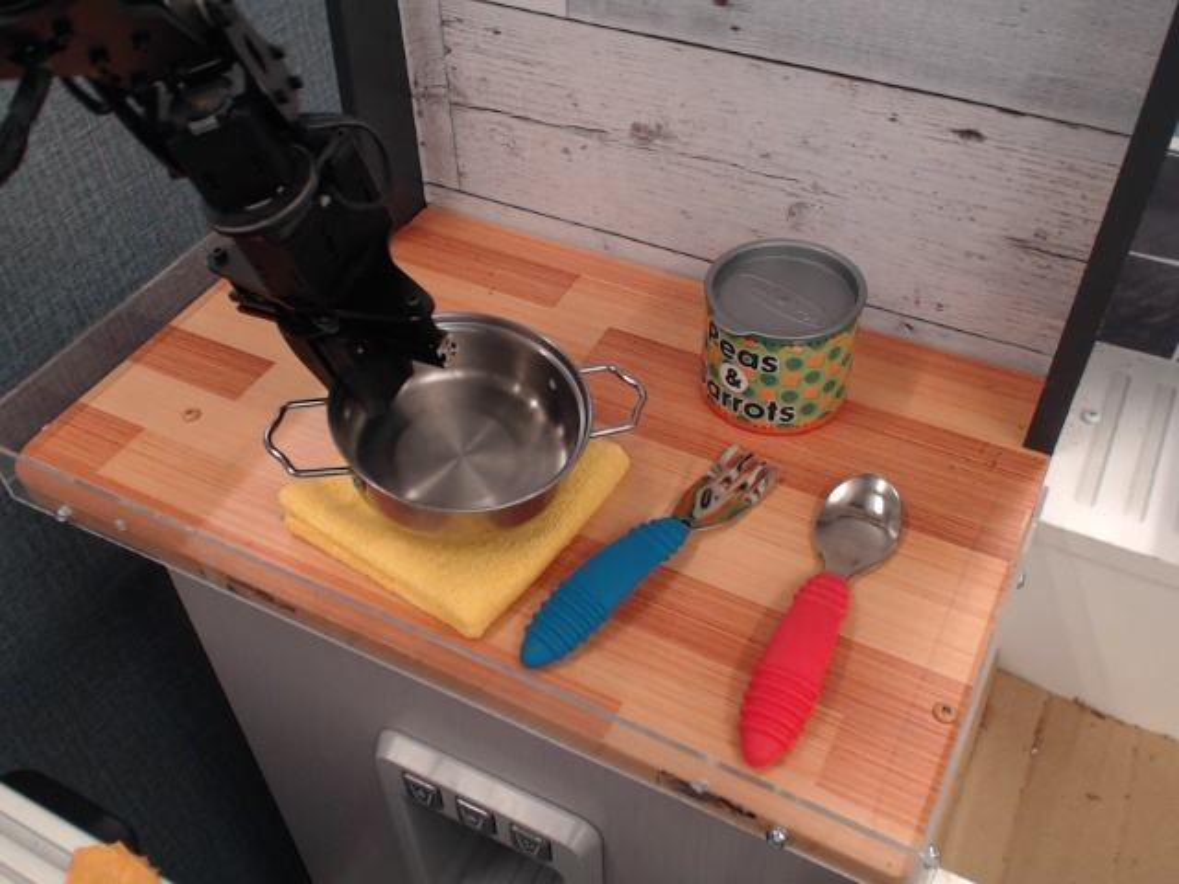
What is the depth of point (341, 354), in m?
0.415
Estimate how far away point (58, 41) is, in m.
0.281
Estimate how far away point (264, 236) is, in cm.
37.3
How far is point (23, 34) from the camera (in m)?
0.265
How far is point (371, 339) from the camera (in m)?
0.414
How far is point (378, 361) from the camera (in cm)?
42.1
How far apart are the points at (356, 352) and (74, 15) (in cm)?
16.5
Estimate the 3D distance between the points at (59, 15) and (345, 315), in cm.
17.1
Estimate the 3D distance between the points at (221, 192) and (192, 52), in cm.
5.8
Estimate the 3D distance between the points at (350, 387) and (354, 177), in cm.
9.4
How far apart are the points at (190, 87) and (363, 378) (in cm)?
12.0
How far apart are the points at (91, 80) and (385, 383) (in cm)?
16.0
